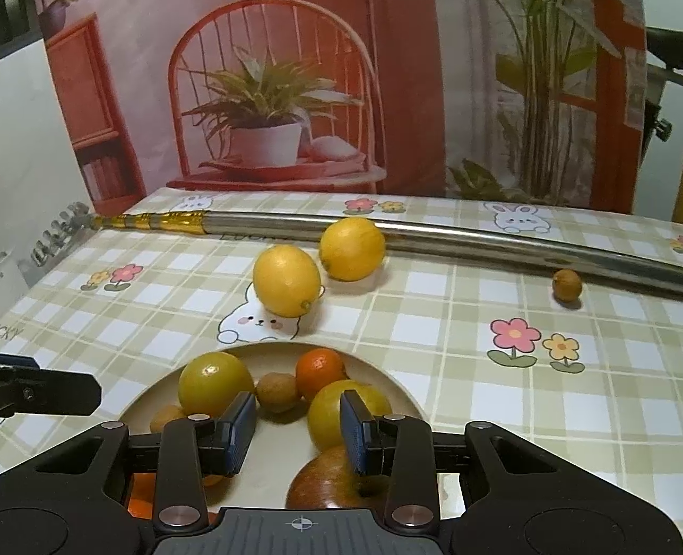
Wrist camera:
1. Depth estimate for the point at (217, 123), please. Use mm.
718 mm
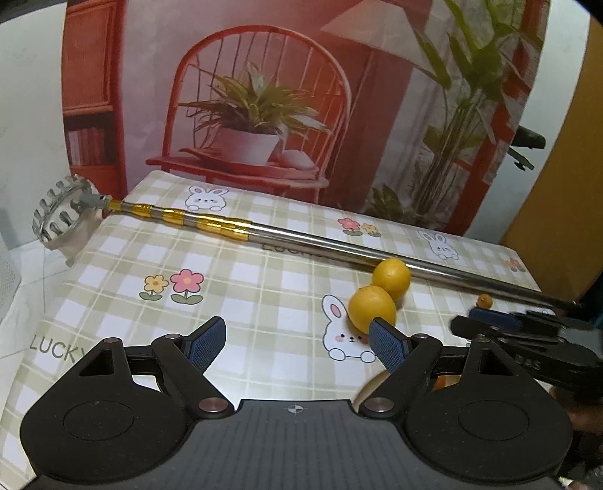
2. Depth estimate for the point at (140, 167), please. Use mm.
623 mm
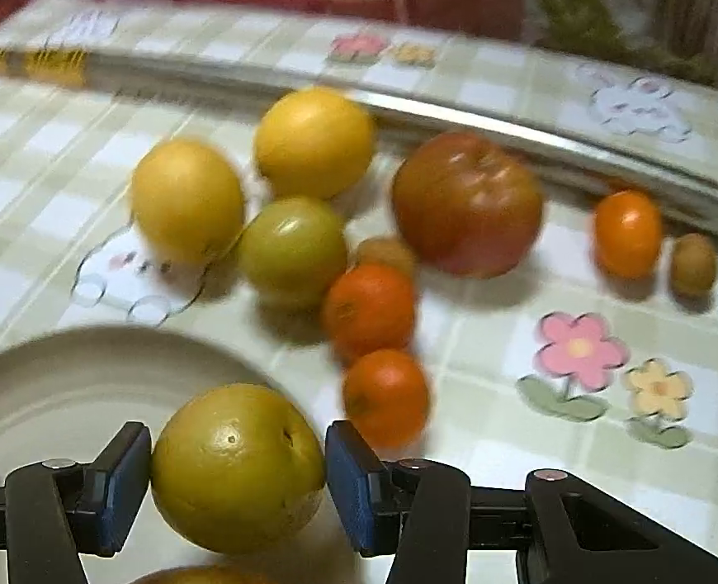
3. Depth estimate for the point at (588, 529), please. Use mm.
83 mm
